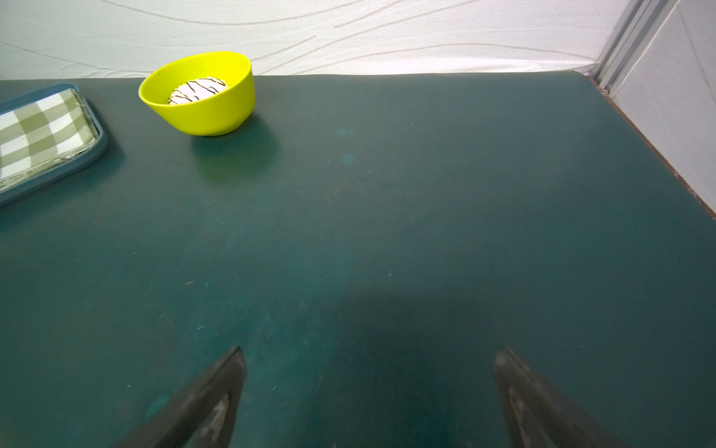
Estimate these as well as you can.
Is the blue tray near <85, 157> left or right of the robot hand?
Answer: Left
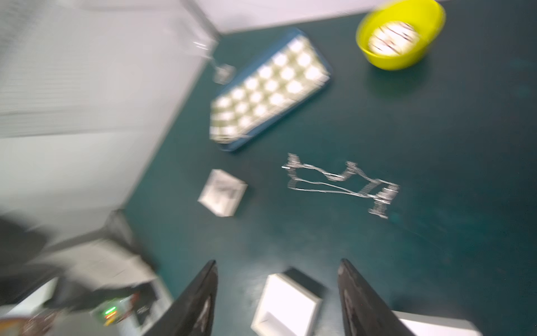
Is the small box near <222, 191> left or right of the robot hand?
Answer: Left
